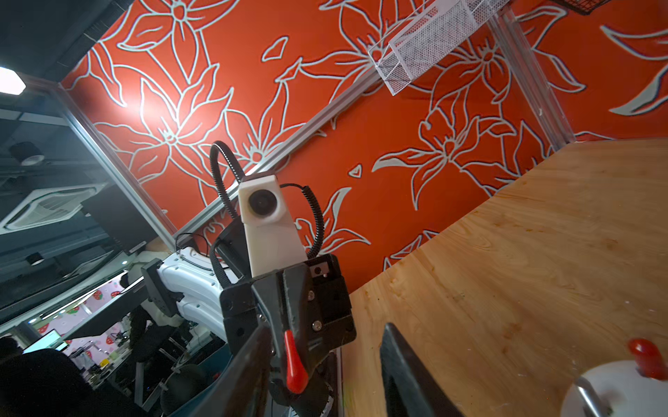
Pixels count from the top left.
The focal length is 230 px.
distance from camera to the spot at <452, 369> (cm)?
about 33.1 cm
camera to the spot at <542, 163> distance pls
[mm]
about 590 mm
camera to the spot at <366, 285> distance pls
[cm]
about 65.5 cm
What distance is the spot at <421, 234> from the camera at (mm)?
about 690 mm
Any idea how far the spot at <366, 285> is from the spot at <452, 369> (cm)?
about 33.1 cm
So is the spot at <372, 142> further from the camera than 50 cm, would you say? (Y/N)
Y
